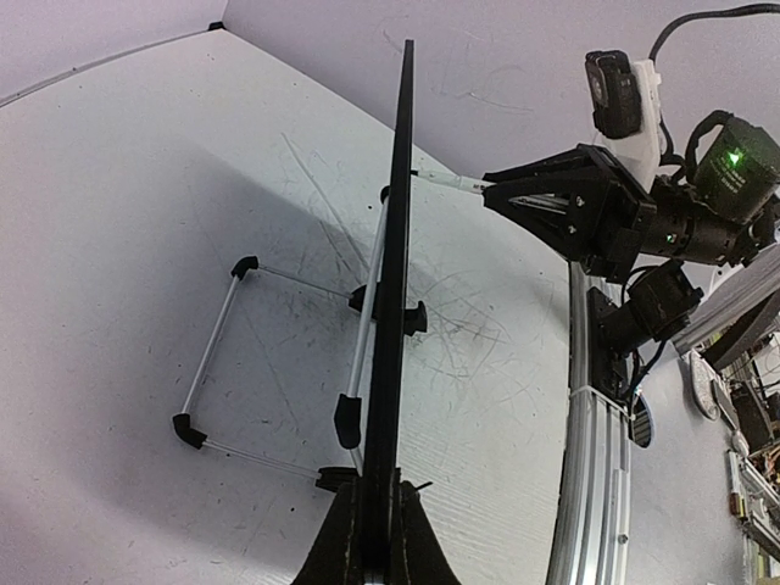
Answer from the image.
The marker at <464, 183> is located 22.1 cm from the end effector's fingertips.
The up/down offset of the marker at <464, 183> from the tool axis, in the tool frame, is 3.3 cm up.
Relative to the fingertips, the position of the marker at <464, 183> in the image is higher.
